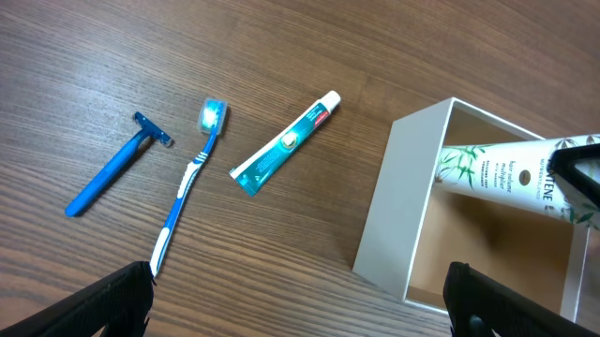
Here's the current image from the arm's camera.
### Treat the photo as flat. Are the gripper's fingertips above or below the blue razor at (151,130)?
Below

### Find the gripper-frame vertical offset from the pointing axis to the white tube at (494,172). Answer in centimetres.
Down by 4.0 cm

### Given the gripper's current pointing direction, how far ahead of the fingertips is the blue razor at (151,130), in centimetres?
Approximately 20.7 cm

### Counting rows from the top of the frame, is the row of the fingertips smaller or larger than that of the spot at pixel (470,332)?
Smaller

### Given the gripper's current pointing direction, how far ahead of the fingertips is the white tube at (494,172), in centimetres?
Approximately 15.2 cm

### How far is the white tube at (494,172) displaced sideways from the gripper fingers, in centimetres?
Right by 16.0 cm

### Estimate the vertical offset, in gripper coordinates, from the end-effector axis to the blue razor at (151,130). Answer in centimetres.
Down by 2.2 cm

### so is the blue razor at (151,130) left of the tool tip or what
Yep

